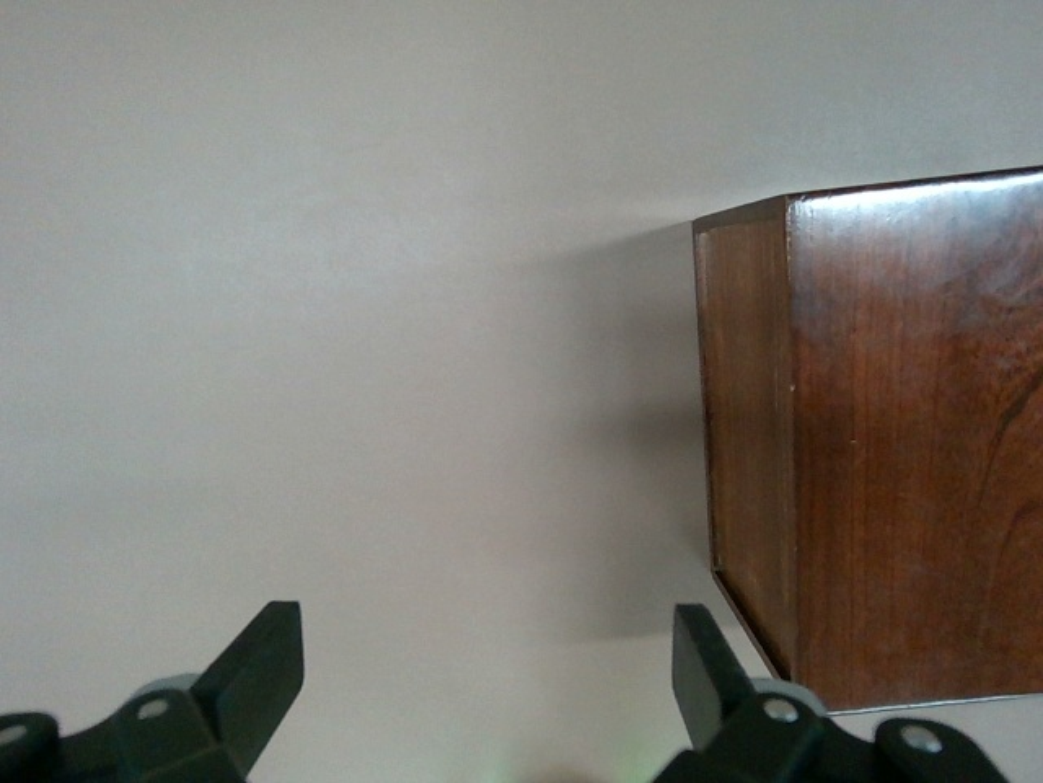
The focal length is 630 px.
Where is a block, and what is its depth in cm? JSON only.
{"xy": [871, 317], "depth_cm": 37.3}
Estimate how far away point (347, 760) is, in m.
0.680
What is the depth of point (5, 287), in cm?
58.0
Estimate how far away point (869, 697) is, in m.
0.423
